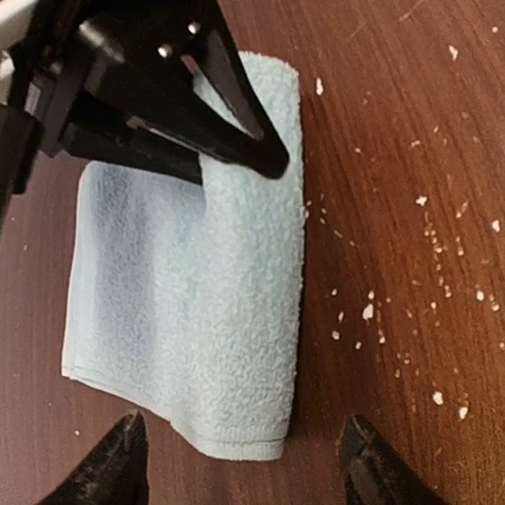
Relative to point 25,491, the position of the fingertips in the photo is higher.
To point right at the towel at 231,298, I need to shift 0.4 cm left and 0.8 cm up.
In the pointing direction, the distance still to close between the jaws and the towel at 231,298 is 5.1 cm.
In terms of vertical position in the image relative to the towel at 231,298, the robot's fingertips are further down.
